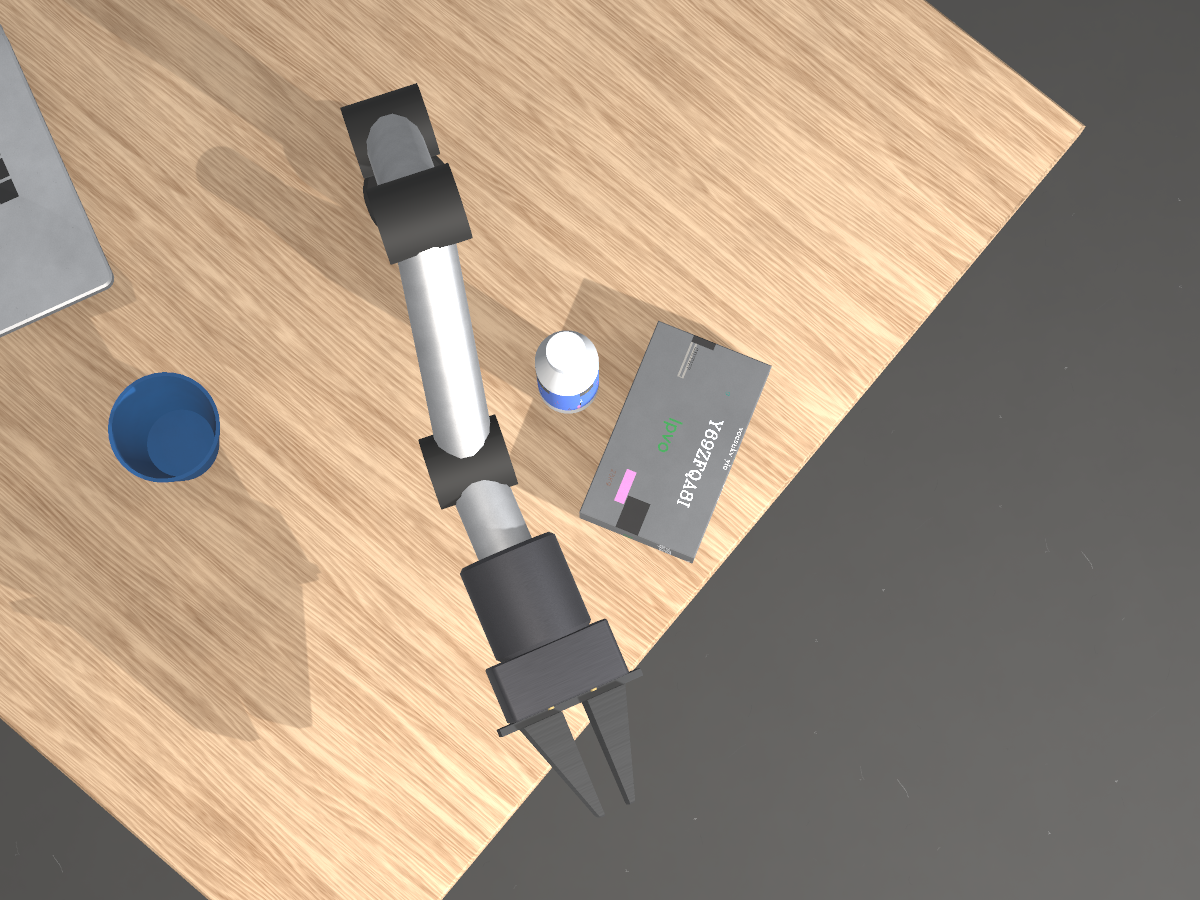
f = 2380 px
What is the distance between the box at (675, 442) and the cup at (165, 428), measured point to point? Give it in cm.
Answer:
Straight line: 41 cm.
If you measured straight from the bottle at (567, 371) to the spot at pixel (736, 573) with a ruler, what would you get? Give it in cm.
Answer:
The distance is about 82 cm.
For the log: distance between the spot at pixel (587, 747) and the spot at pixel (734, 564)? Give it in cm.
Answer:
Estimated: 25 cm.
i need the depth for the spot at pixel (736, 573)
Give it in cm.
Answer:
Roughly 256 cm from the viewpoint.
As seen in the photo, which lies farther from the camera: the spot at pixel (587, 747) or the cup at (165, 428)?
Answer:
I think the spot at pixel (587, 747).
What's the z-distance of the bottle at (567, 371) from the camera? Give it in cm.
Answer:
178 cm or so.
